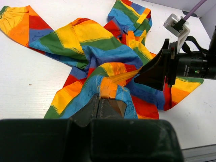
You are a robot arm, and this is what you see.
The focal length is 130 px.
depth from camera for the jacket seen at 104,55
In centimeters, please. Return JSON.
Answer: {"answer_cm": 37.6}
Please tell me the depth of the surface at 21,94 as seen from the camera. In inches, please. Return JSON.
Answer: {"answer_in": 13.6}
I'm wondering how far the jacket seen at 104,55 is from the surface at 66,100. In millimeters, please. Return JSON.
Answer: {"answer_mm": 162}
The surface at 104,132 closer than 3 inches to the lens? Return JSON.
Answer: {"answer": true}
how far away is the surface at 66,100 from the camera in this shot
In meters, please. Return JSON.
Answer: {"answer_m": 0.356}
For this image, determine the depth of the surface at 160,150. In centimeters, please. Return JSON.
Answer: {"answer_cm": 3.0}
